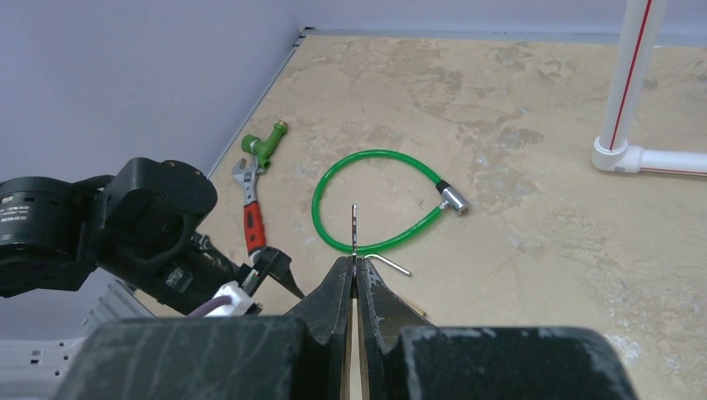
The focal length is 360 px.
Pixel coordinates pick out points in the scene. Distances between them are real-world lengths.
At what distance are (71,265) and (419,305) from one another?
1.224ft

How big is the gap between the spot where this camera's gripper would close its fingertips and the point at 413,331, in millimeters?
116

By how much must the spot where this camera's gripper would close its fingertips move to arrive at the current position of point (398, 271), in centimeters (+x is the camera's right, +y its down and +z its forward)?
(5.5, 6.7, 36.4)

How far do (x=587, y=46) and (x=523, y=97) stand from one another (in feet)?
0.412

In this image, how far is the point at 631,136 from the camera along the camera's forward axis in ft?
1.525

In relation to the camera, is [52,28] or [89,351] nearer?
[89,351]

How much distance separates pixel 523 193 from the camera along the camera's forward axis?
488 mm

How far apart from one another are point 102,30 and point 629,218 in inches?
33.38

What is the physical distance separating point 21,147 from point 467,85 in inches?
28.98

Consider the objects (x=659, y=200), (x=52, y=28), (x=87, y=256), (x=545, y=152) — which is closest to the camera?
(x=87, y=256)

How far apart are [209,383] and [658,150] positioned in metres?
0.568

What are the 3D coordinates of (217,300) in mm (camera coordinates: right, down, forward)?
(-110, 74, 278)

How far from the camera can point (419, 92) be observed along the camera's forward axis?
649mm

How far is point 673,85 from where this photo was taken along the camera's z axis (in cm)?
47.3

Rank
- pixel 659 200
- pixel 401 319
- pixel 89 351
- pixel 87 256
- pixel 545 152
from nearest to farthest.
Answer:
1. pixel 89 351
2. pixel 401 319
3. pixel 87 256
4. pixel 659 200
5. pixel 545 152

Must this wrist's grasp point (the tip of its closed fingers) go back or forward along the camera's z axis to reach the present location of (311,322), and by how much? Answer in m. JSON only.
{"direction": "back", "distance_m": 0.070}

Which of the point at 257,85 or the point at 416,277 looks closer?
the point at 416,277

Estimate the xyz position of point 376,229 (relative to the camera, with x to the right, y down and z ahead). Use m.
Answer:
(0.025, 0.038, 0.557)

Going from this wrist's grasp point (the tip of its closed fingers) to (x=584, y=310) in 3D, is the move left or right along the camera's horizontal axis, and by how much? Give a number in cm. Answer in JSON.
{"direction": "right", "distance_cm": 25.3}

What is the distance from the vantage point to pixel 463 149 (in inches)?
21.97

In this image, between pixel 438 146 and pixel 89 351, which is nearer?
pixel 89 351

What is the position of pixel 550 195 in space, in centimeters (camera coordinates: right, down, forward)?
(25.0, -1.3, 47.3)

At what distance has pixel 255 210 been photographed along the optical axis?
26.09 inches

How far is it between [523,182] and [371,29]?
1.684 feet

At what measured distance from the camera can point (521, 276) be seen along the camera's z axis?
0.444 meters

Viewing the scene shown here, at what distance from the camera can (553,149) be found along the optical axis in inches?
19.66

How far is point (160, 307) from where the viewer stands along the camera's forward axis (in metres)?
0.673
